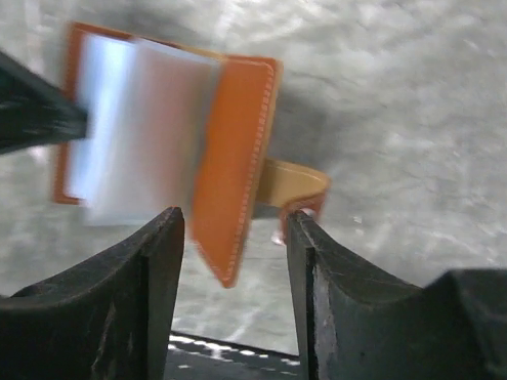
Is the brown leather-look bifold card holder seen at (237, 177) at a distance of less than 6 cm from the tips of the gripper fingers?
yes

